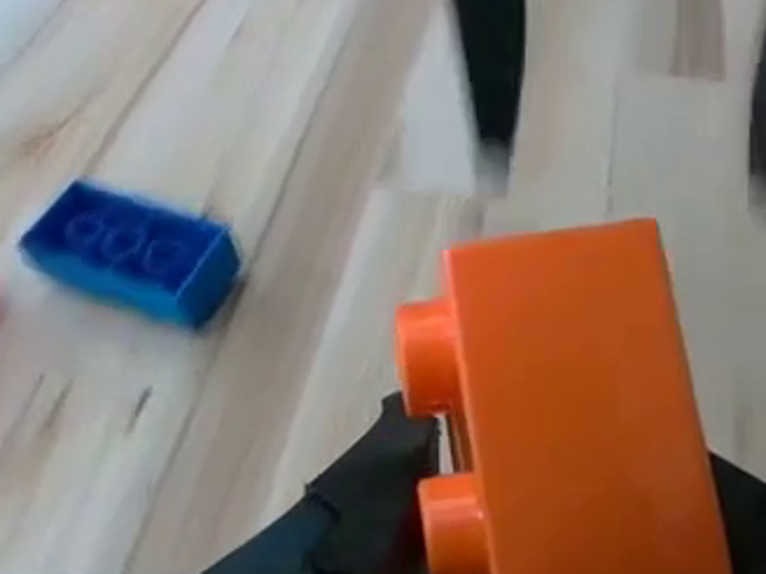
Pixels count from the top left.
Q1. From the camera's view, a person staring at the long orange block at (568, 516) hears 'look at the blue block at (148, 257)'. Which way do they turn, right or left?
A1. left

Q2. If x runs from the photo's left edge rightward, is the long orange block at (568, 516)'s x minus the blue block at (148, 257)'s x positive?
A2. yes

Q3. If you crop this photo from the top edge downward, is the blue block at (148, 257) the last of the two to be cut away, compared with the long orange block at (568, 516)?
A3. no

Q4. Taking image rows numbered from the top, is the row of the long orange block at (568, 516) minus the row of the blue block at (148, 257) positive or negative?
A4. positive

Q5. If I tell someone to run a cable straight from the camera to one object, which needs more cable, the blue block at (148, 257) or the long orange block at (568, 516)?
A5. the blue block

